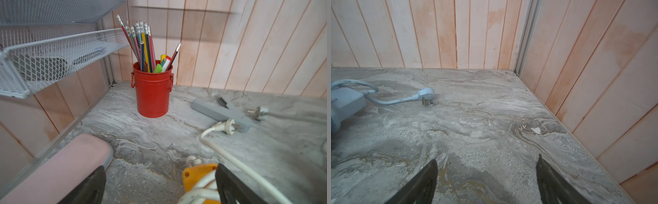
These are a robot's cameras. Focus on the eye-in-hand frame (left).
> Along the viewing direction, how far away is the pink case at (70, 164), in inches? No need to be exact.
The pink case at (70, 164) sits about 6in away.
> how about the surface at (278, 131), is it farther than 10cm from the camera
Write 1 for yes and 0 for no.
1
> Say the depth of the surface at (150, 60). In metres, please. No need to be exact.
Maybe 0.25m.
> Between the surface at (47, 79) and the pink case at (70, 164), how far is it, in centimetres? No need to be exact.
That's roughly 11cm.
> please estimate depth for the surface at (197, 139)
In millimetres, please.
242mm or so.
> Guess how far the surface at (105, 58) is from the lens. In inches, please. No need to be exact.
About 17in from the camera.
